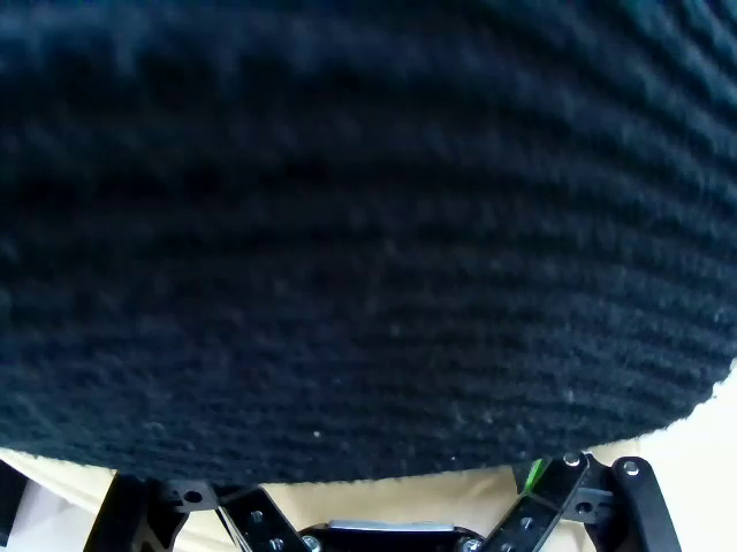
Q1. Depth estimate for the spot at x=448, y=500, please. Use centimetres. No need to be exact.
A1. About 16 cm.

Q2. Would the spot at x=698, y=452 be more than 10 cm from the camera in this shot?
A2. Yes.

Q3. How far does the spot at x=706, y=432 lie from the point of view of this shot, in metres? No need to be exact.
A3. About 0.21 m.

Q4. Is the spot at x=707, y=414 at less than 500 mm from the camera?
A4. Yes.

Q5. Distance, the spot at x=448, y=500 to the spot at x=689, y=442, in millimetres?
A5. About 192 mm.

